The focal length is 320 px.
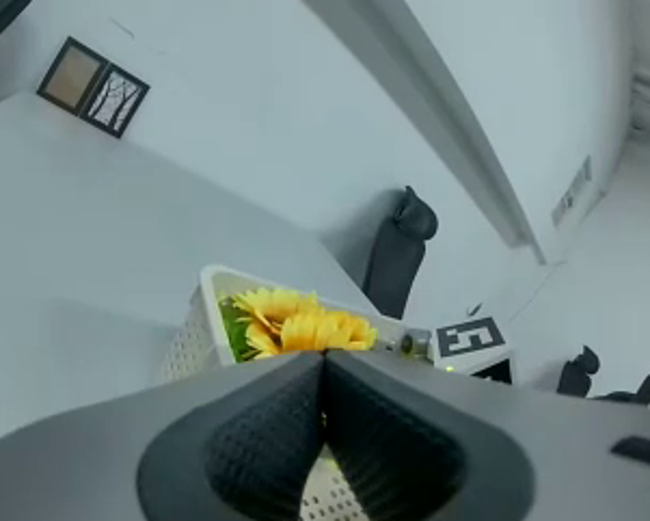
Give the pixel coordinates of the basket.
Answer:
(195, 327)

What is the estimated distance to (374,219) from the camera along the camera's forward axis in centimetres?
134.4

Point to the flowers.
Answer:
(294, 323)

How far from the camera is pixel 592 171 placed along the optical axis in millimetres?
2070

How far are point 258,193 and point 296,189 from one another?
136mm

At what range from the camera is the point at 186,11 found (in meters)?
0.583

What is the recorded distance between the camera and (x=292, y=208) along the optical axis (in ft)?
3.625

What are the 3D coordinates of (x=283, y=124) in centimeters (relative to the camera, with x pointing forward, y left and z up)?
(89.2, 12.2, 39.7)

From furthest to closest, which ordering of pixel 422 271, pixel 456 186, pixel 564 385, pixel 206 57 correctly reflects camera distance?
pixel 564 385, pixel 422 271, pixel 456 186, pixel 206 57

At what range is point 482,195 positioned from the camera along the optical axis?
5.498 ft

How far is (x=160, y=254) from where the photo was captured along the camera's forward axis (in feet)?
1.544

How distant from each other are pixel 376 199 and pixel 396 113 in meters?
0.355

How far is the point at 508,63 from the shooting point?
97.3cm

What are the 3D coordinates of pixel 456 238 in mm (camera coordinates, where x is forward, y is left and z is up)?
(1799, -756, 110)

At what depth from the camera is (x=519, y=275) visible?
8.448ft

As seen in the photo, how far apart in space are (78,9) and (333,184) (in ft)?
2.971

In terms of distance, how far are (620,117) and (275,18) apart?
110.42 inches

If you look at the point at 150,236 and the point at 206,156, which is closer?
the point at 150,236

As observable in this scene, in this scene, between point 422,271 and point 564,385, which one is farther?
point 564,385
